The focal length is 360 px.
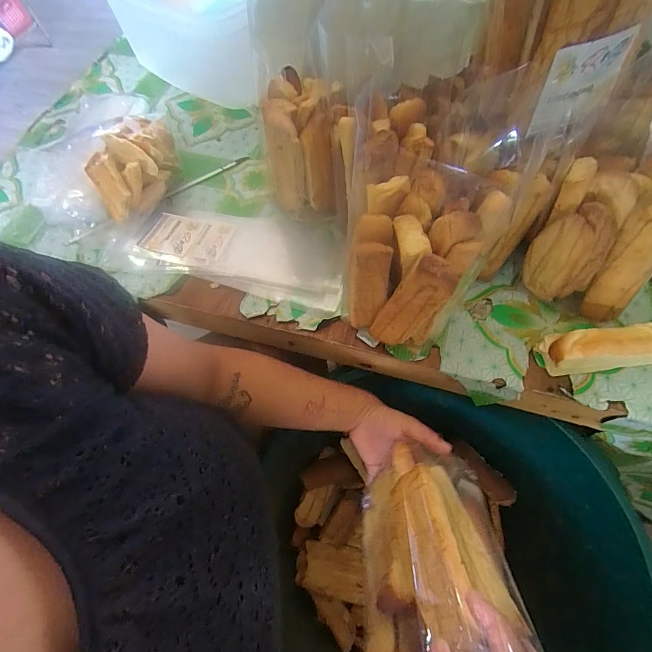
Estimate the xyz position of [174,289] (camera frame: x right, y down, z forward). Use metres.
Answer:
(-0.196, -0.047, 0.468)

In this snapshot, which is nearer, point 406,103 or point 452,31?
point 452,31

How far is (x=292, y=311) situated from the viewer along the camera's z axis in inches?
17.50

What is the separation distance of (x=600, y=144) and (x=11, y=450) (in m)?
0.51

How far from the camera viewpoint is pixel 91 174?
493 millimetres

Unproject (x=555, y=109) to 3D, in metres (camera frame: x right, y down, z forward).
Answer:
(0.200, -0.189, 0.315)

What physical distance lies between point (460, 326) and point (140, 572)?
0.37 m

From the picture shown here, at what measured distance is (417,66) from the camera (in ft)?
1.27

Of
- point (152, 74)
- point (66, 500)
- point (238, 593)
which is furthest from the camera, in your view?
point (152, 74)

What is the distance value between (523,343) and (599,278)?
3.85 inches

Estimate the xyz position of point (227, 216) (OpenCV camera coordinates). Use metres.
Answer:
(-0.143, -0.158, 0.523)

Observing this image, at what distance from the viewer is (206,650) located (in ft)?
0.58

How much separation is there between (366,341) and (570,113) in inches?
11.25

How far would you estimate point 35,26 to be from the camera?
5.916 ft

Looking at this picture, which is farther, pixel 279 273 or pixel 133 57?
pixel 133 57

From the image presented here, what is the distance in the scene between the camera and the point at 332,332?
0.43 meters

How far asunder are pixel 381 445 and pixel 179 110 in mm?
668

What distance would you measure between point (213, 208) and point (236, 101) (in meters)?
0.29

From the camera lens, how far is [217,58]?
0.57 meters

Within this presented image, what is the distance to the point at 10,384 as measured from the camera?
152 millimetres

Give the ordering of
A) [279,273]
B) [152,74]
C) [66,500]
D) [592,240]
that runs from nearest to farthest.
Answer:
[66,500] → [592,240] → [279,273] → [152,74]

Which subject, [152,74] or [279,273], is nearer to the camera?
[279,273]

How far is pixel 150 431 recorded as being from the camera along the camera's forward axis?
20.2cm
